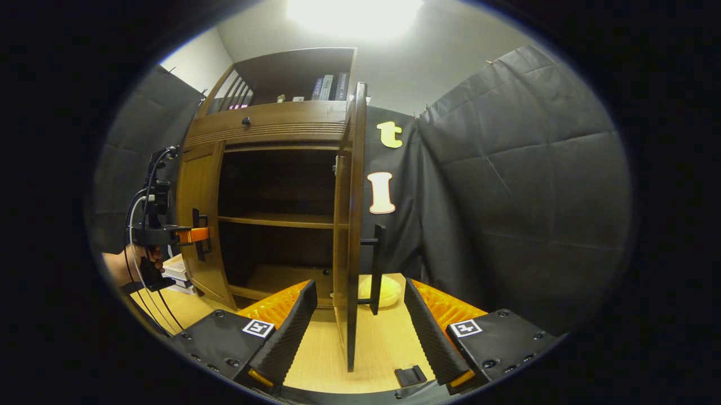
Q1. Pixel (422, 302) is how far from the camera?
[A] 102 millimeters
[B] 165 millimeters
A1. [A]

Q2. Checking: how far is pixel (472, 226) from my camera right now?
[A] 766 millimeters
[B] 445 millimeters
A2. [A]

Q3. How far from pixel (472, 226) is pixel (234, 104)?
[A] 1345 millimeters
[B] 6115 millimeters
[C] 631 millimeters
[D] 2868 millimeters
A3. [A]

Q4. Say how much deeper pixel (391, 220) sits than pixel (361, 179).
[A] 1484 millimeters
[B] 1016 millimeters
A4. [B]

